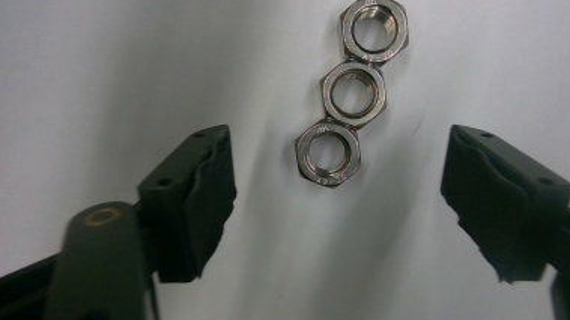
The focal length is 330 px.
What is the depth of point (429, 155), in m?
0.124
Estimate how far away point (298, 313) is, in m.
0.130
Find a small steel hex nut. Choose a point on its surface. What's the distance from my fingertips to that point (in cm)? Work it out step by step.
Where the fingertips would meet: pixel (346, 165), depth: about 11.2 cm
Small steel hex nut: pixel (378, 8), depth: about 10.5 cm
Forward = object depth - fingertip depth = 10.5 - 11.2 = -0.7 cm
Right of the fingertips: about 1.0 cm
Down from the fingertips: about -5.1 cm
Total distance = sqrt(forward^2 + right^2 + down^2) = sqrt((-0.7)^2 + 1.0^2 + (-5.1)^2) = 5.2 cm
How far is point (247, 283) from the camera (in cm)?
12.8
